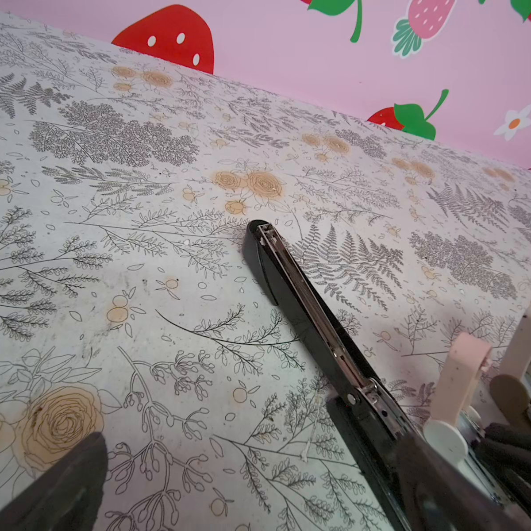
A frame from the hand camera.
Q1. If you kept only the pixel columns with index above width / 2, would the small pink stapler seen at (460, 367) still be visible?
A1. yes

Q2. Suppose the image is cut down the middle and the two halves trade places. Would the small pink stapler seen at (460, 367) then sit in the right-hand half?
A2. no

